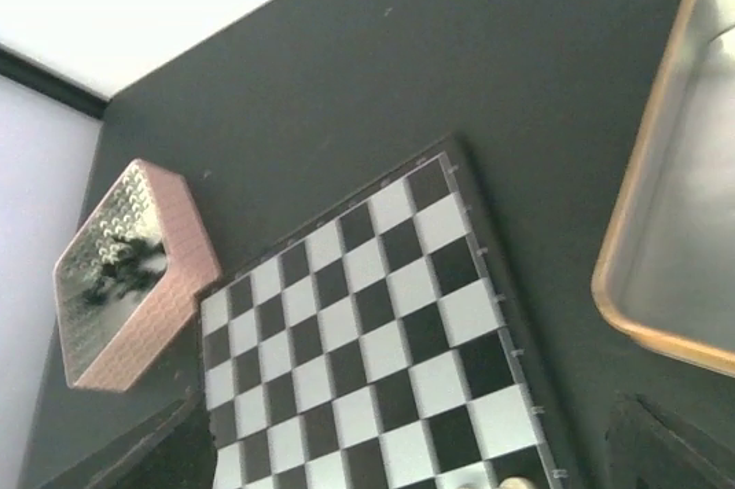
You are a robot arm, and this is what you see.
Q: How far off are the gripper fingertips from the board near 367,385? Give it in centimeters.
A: 25.6 centimeters
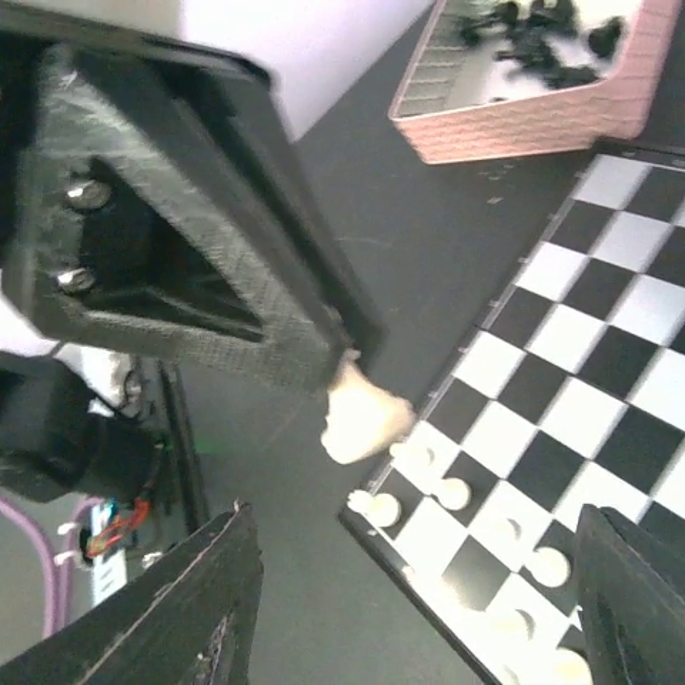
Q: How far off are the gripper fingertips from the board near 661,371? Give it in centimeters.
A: 20.4 centimeters
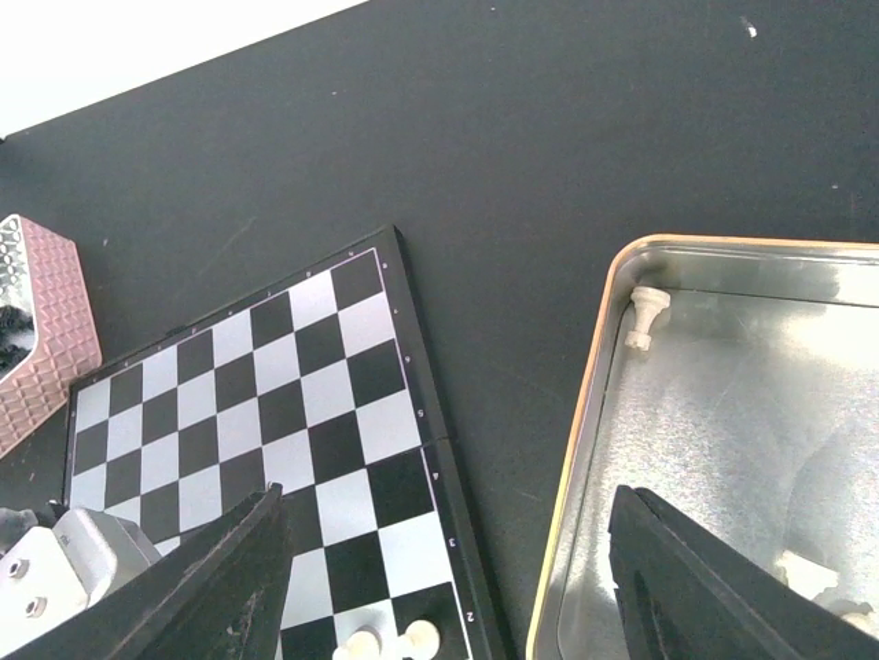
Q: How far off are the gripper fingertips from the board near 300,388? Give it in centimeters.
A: 23.2 centimeters
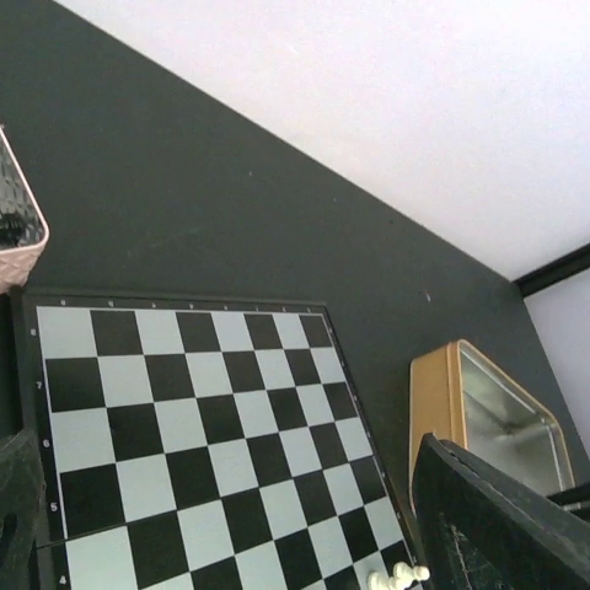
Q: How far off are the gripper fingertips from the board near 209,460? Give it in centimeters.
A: 21.6 centimeters
